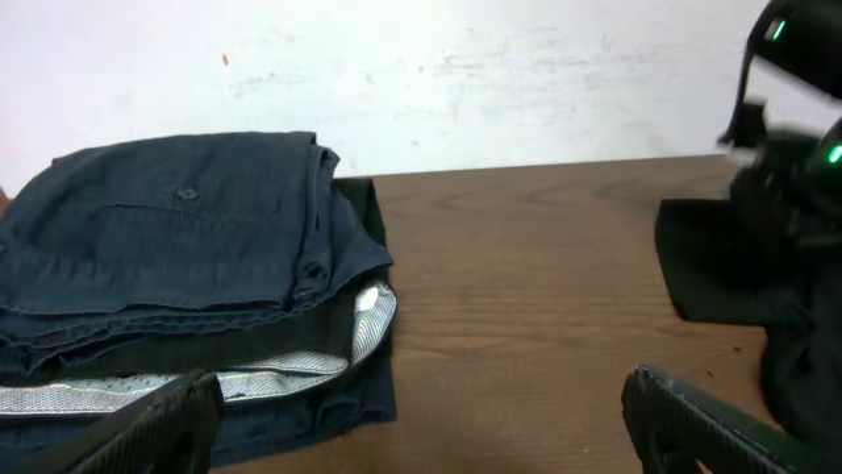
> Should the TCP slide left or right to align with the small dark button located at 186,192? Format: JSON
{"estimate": "left"}
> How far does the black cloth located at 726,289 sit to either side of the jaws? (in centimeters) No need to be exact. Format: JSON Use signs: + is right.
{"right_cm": 26}
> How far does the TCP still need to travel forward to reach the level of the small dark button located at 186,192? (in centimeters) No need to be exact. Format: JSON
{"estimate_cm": 23}
